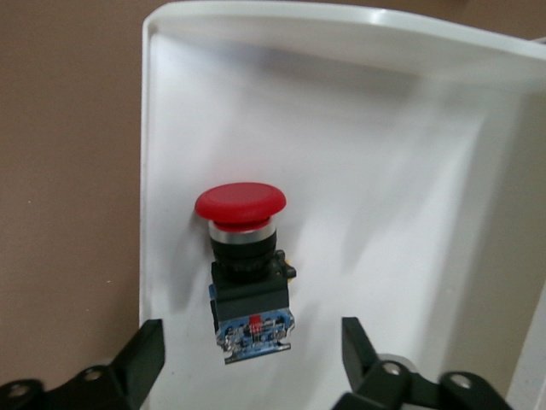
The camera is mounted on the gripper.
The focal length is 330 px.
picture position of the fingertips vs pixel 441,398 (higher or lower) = Higher.
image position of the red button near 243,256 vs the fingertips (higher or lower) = Higher.
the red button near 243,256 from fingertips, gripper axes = Left by 0.00 m, then up by 0.04 m, then back by 0.02 m.
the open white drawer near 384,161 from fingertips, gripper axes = Right by 0.07 m, then up by 0.08 m, then forward by 0.02 m.
